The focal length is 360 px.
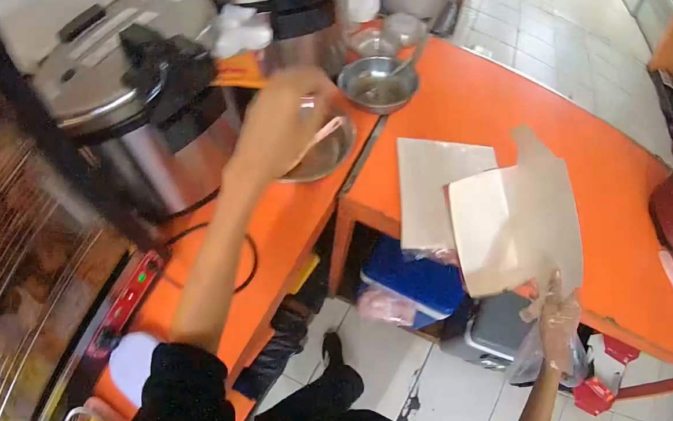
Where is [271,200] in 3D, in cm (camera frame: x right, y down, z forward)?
(-13.7, -2.0, 74.5)

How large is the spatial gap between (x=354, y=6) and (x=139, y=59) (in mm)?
715

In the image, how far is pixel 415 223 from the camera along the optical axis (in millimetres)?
726

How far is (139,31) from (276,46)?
39.5cm

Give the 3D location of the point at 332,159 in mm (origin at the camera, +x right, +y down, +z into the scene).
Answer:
(-9, -115, 793)

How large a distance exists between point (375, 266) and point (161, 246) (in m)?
0.62

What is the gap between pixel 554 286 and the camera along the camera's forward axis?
419mm

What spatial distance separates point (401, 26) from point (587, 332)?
1.40 metres

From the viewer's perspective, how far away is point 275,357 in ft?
4.07

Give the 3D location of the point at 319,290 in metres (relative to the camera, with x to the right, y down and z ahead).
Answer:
(-0.066, 0.323, 1.414)

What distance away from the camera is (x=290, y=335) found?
1.29m

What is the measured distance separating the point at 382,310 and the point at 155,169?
725mm

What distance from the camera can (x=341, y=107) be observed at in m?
0.81

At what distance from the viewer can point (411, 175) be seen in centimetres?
75.9

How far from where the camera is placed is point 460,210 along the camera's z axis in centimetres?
51.0

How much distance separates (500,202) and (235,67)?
0.48 metres

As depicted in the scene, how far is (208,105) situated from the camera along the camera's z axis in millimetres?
499

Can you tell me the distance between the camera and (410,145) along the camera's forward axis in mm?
802
